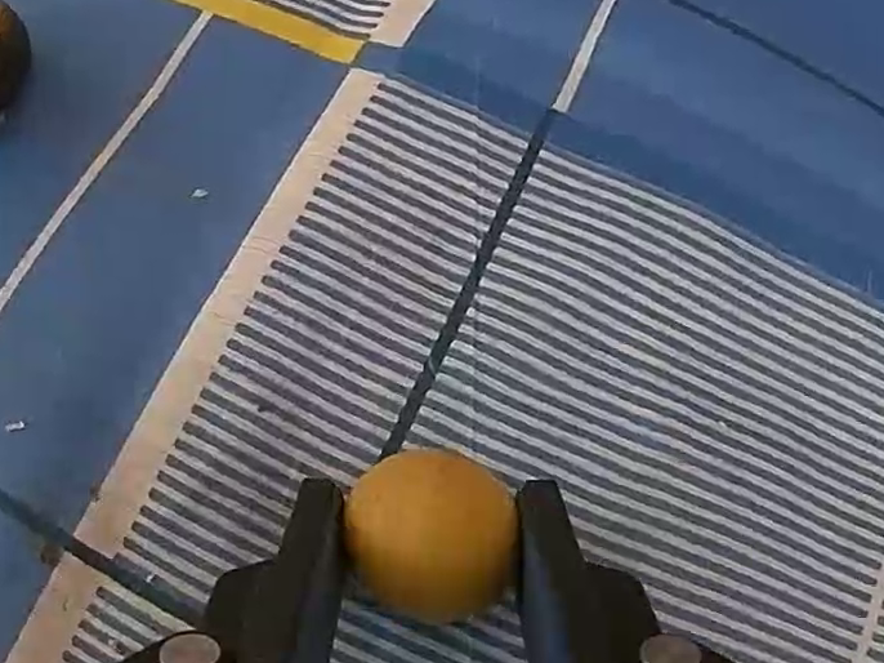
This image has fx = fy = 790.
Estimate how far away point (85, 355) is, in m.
0.131
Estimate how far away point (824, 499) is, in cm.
12.8
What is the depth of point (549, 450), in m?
0.129
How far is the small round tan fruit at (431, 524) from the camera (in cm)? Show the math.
Physical span ≈ 2.5 cm
Edges: (431, 450), (431, 621)
Span in pixels = 621 − 450 = 171 px
Depth = focal length × physical span / span in pixels = 790 × 2.5 / 171 = 11.5 cm
